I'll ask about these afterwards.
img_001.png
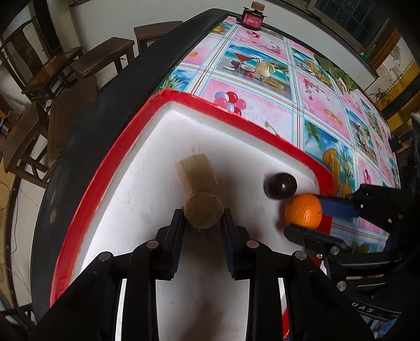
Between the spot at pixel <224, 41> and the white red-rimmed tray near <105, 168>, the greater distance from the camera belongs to the spot at pixel <224, 41>.
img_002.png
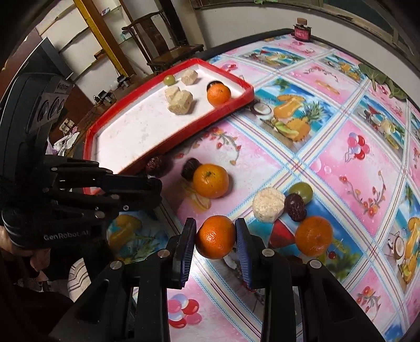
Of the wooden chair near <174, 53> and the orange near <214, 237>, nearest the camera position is the orange.
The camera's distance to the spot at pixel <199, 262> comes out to 150 millimetres.
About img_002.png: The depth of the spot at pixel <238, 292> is 128 millimetres.
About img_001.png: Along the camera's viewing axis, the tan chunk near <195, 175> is 118 millimetres out.
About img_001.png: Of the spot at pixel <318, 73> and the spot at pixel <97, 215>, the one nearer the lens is the spot at pixel <97, 215>.
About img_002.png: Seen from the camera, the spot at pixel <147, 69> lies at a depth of 1547 millimetres.
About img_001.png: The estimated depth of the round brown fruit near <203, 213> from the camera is 108 millimetres.
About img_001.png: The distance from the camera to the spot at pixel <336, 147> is 189 millimetres.
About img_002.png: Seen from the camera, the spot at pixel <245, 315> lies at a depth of 115 millimetres.
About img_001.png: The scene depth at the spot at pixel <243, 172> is 149 millimetres.
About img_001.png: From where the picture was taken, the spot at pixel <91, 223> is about 109 millimetres away.
